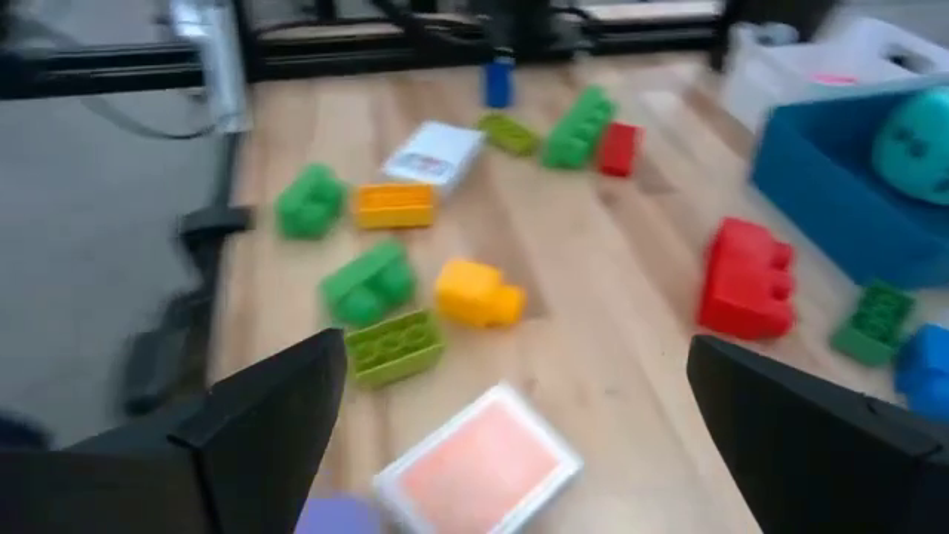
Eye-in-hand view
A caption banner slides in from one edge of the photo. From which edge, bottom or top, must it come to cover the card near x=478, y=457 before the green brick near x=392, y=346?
bottom
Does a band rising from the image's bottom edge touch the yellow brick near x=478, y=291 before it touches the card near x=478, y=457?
no
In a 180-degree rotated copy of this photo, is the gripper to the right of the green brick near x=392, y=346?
no
